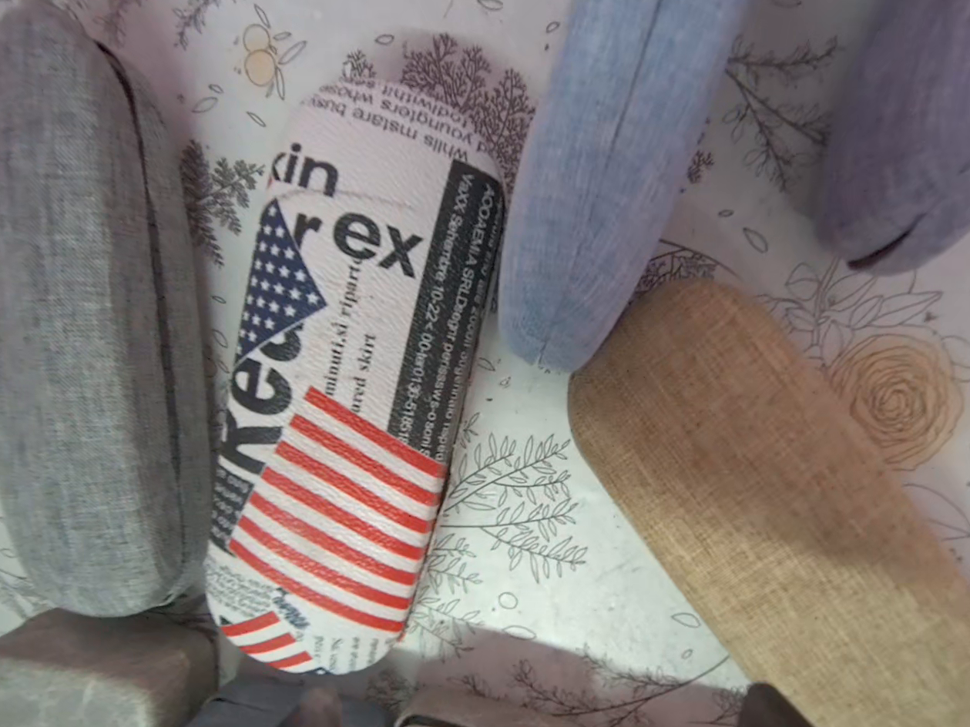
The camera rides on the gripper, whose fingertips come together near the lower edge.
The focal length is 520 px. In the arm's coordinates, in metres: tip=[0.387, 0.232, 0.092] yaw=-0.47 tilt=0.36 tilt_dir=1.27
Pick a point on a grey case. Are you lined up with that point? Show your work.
Grey case: pixel (88, 316)
Where the gripper would land: (556, 561)
Gap right in the image ≈ -0.126 m
Gap up in the image ≈ 0.073 m
Image right, in the arm's axes = (cos(yaw), sin(yaw)) = (cos(-0.47), sin(-0.47)) = (0.892, -0.453)
Image up, in the arm's axes = (-sin(yaw), cos(yaw)) = (0.453, 0.892)
Move = gap right × image right + gap up × image up = -0.126 × (0.892, -0.453) + 0.073 × (0.453, 0.892) = (-0.079, 0.122) m
New position = tip + move = (0.387, 0.232) + (-0.079, 0.122) = (0.308, 0.354) m
Length of the move = √((-0.079)² + 0.122²) = 0.145 m
Lined up (within 0.02 m)? 0.145 ≥ 0.02, so no
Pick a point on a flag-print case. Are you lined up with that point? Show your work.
Flag-print case: pixel (350, 390)
Where the gripper would land: (556, 561)
Gap right in the image ≈ -0.056 m
Gap up in the image ≈ 0.056 m
Image right, in the arm's axes = (cos(yaw), sin(yaw)) = (cos(-0.47), sin(-0.47)) = (0.892, -0.453)
Image up, in the arm's axes = (-sin(yaw), cos(yaw)) = (0.453, 0.892)
Move = gap right × image right + gap up × image up = -0.056 × (0.892, -0.453) + 0.056 × (0.453, 0.892) = (-0.025, 0.075) m
New position = tip + move = (0.387, 0.232) + (-0.025, 0.075) = (0.362, 0.307) m
Length of the move = √((-0.025)² + 0.075²) = 0.079 m
Lined up (within 0.02 m)? 0.079 ≥ 0.02, so no
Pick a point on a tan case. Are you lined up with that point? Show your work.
Tan case: pixel (807, 551)
Where the gripper would land: (556, 561)
Gap right in the image ≈ 0.068 m
Gap up in the image ≈ 0.016 m
Image right, in the arm's axes = (cos(yaw), sin(yaw)) = (cos(-0.47), sin(-0.47)) = (0.892, -0.453)
Image up, in the arm's axes = (-sin(yaw), cos(yaw)) = (0.453, 0.892)
Move = gap right × image right + gap up × image up = 0.068 × (0.892, -0.453) + 0.016 × (0.453, 0.892) = (0.068, -0.017) m
New position = tip + move = (0.387, 0.232) + (0.068, -0.017) = (0.455, 0.215) m
Length of the move = √(0.068² + (-0.017)²) = 0.070 m
Lined up (within 0.02 m)? 0.070 ≥ 0.02, so no
